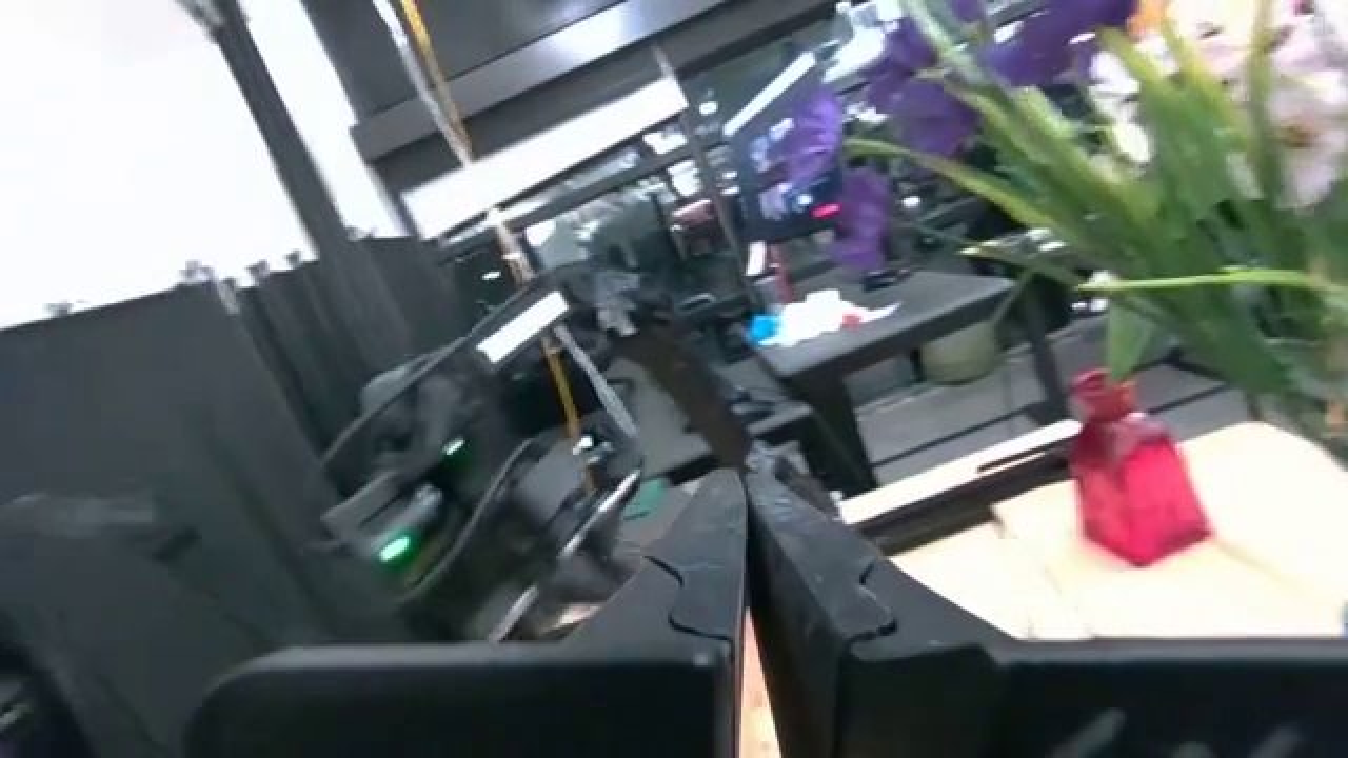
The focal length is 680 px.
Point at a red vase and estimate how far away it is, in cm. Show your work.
Pixel: (1140, 512)
Opposite edges: (1083, 374), (1159, 559)
Size in pixels = √((1159 - 1083)² + (559 - 374)²) = 200 px
Real size ≈ 11.7 cm
Distance = focal length × real size / size in pixels = 680 × 11.7 / 200 = 39.8 cm
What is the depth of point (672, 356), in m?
0.699
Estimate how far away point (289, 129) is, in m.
0.721
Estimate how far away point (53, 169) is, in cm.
243.7
